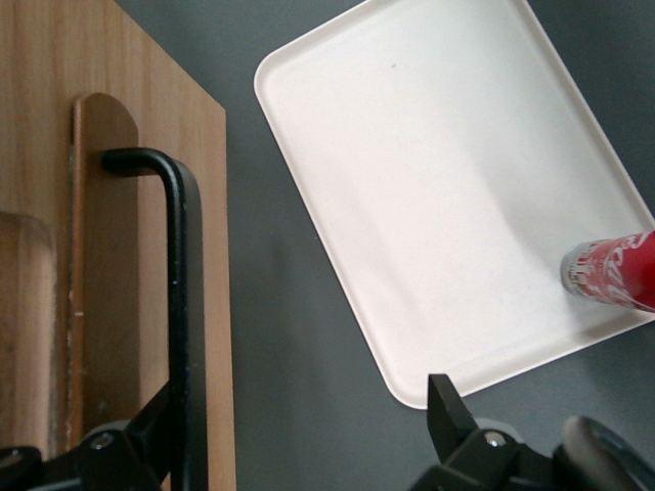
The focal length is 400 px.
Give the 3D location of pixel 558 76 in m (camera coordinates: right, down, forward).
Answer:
(0.211, -0.159, 0.364)

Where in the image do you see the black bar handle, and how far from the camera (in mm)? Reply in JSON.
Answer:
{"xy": [184, 307], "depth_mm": 127}

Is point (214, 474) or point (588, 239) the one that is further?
point (588, 239)

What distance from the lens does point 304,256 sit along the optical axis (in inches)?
15.78

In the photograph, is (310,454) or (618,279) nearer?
(618,279)

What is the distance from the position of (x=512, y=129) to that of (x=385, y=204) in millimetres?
138

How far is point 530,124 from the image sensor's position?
1.204ft

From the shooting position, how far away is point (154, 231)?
0.177m

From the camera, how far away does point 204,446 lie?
126 millimetres

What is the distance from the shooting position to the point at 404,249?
1.254 feet

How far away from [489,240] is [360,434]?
22.3cm

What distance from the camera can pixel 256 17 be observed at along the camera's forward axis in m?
0.424

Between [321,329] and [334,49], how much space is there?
287 millimetres

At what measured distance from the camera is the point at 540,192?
362mm

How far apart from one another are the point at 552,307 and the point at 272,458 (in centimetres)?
30.7

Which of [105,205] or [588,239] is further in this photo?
[588,239]

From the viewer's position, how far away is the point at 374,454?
378mm

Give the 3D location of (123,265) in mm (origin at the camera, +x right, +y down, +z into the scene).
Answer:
(-82, 8, 154)
